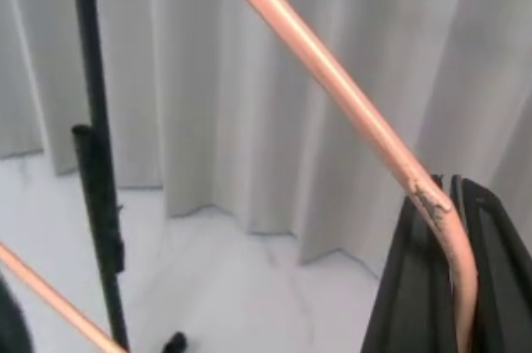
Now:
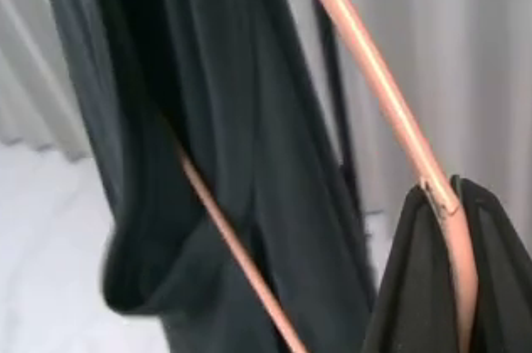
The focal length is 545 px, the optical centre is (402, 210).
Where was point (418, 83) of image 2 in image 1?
[218, 60]
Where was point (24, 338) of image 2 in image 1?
out of view
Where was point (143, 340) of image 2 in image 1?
out of view
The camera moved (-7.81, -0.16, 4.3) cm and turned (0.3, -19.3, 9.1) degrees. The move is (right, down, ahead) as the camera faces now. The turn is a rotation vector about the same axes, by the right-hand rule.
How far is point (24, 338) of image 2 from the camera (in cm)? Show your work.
In image 1: out of view, so can't triangulate
Depth by eye ≈ 148.1 cm
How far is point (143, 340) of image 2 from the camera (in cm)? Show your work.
In image 1: out of view, so can't triangulate
Depth by eye ≈ 143.7 cm
